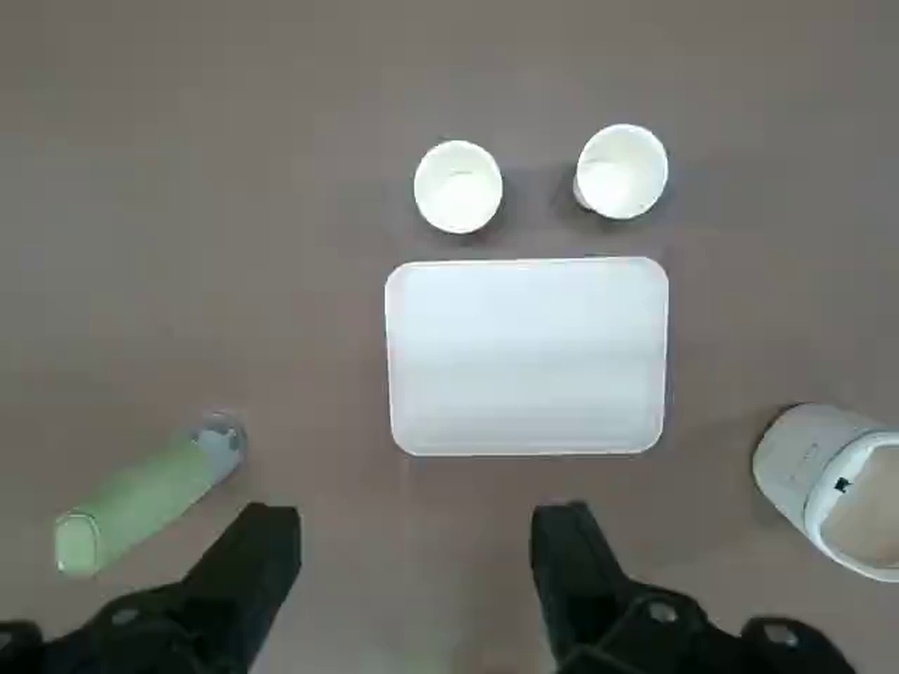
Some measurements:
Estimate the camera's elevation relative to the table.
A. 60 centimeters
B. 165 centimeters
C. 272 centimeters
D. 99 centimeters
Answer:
A
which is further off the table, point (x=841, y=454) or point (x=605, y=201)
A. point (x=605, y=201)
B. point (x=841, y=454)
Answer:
B
